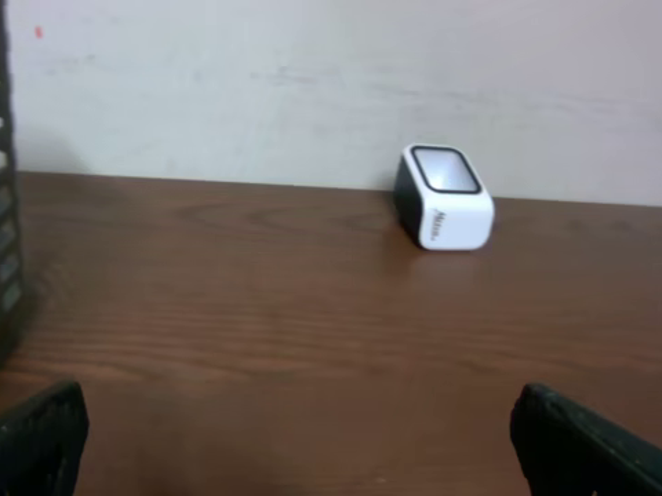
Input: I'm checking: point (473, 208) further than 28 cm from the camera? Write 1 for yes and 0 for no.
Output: 1
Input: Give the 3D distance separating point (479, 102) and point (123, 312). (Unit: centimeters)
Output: 52.0
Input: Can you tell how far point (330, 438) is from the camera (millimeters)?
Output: 290
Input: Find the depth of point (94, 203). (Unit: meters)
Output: 0.509
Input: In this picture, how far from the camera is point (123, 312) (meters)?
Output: 0.360
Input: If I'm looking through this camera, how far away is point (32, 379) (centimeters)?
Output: 28.9
